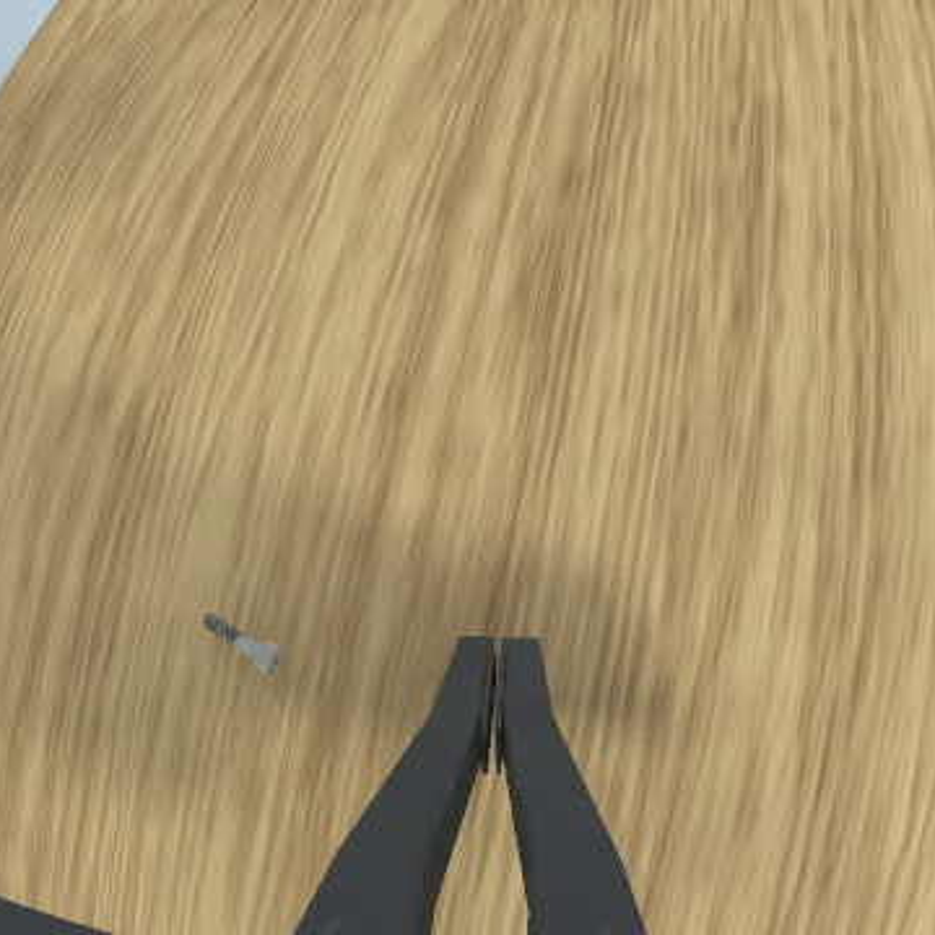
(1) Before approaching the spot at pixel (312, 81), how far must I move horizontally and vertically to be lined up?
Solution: Left by 5.1 cm, up by 9.9 cm.
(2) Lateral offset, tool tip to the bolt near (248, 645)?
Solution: Left by 4.4 cm.
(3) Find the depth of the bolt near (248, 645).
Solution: 11.8 cm.
